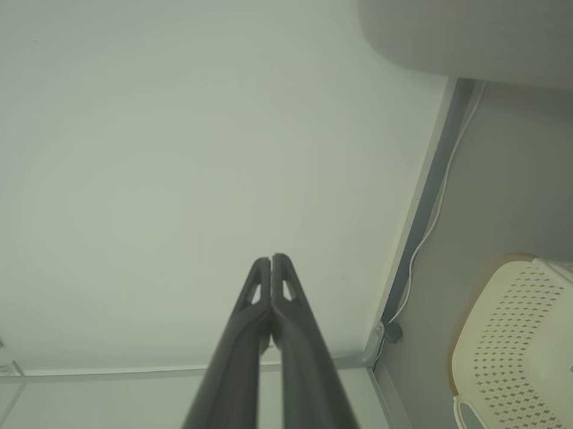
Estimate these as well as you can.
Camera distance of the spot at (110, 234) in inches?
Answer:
28.0 inches.
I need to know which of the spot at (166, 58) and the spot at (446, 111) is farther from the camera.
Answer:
The spot at (446, 111).
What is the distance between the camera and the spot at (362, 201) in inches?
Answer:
31.2 inches.
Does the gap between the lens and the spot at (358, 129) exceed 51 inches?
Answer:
No.
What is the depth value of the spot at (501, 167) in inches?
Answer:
24.1 inches.
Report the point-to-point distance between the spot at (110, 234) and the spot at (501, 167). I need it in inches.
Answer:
35.2 inches.
